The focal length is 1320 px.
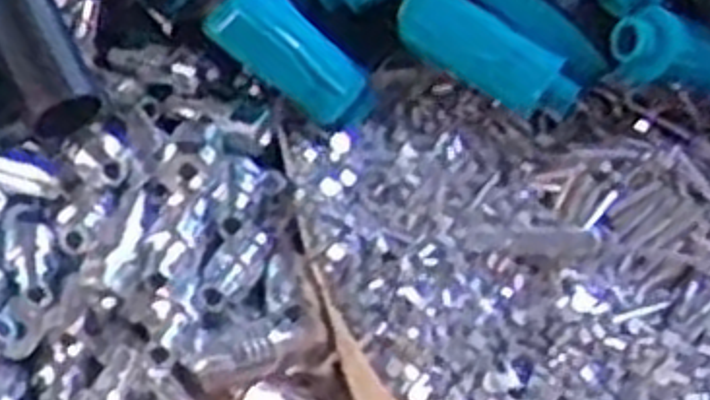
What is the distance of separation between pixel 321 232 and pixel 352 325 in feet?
0.193

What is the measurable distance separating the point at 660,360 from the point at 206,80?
9.82 inches

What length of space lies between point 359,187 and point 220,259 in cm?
7.5

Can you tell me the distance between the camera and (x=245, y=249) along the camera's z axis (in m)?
0.547

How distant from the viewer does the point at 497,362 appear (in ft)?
1.631

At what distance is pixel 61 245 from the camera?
53.6 cm

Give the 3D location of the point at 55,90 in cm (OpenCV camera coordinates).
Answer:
(-12.6, -4.6, 55.9)

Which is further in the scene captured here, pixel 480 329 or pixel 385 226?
pixel 385 226

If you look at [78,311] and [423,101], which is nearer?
[78,311]

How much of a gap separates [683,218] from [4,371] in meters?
0.282

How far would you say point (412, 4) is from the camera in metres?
0.606

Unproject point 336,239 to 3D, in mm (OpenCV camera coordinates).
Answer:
(-8, 17, 562)

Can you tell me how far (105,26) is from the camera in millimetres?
647

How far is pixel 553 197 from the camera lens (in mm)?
556

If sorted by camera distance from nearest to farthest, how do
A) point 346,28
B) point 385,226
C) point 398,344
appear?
1. point 398,344
2. point 385,226
3. point 346,28

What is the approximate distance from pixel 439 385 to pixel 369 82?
0.184m

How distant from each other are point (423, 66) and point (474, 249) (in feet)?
0.440

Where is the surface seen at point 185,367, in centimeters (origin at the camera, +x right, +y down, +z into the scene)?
(-6.8, 6.7, 53.4)

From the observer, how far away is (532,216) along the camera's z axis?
1.799ft

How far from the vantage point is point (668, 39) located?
612 mm

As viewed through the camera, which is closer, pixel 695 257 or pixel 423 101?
pixel 695 257

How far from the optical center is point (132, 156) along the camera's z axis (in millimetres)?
573

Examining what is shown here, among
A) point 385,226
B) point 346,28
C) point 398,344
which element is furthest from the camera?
point 346,28
